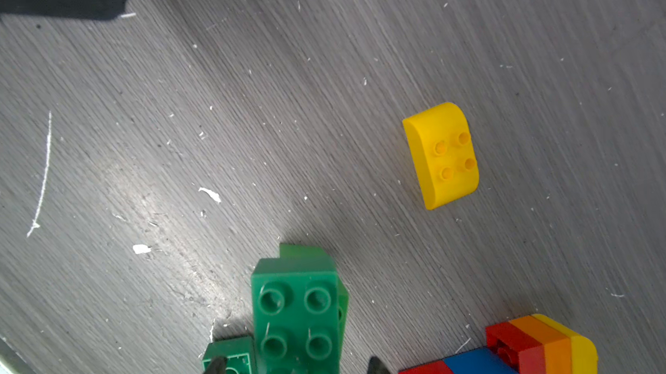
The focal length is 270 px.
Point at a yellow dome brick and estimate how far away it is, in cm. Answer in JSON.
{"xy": [441, 156], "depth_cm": 17.3}
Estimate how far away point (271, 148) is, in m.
0.18
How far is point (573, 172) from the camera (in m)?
0.20
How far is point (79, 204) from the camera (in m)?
0.18
